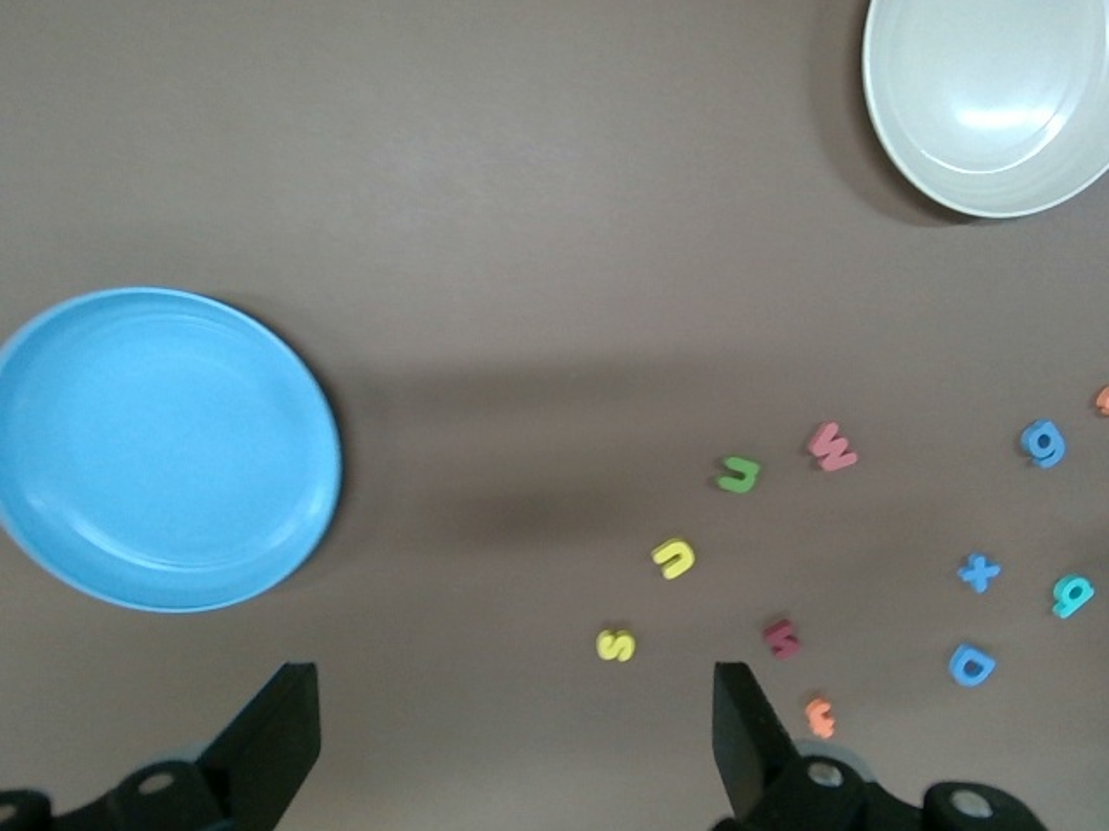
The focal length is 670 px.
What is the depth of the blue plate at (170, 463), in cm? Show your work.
Actual size: about 19.7 cm
Opposite edges: (170, 289), (170, 610)
Size in the image = 610 - 289 = 321 px
Distance = focal length * actual size / size in the image = 670 * 19.7 / 321 = 41.1 cm
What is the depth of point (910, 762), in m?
0.54
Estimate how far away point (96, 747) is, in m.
0.45
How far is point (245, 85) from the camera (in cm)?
37.7
